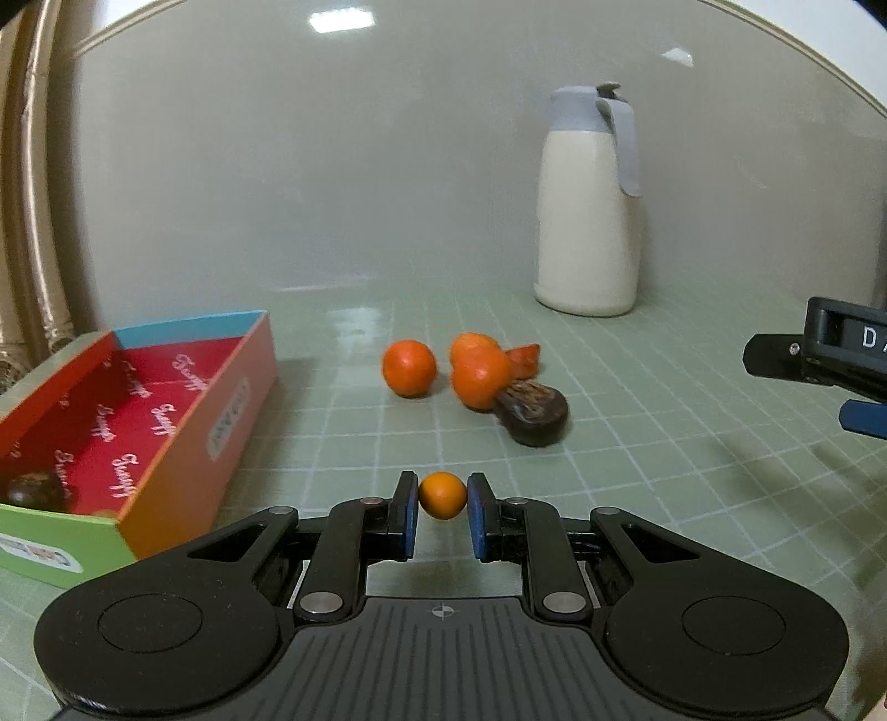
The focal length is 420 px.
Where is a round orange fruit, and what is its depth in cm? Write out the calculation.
Pixel: (482, 371)
Endpoints: (461, 401), (500, 348)
Span in the image = √((500 - 461)² + (401 - 348)²) = 66 px
Actual span ≈ 4.4 cm
Distance = focal length × actual span / span in the image = 420 × 4.4 / 66 = 28.0 cm
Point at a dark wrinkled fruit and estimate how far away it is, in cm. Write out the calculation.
Pixel: (534, 411)
Endpoints: (495, 402), (565, 425)
Span in the image = √((565 - 495)² + (425 - 402)²) = 74 px
Actual span ≈ 4.4 cm
Distance = focal length × actual span / span in the image = 420 × 4.4 / 74 = 25.0 cm
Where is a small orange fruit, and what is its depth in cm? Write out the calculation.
Pixel: (408, 361)
Endpoints: (403, 340), (414, 396)
Span in the image = √((414 - 403)² + (396 - 340)²) = 57 px
Actual span ≈ 4.0 cm
Distance = focal length × actual span / span in the image = 420 × 4.0 / 57 = 29.5 cm
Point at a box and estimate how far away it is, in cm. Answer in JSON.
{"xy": [143, 421], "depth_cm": 25.9}
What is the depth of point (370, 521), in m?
0.099
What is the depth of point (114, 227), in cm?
47.7
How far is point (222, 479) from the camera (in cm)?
19.7
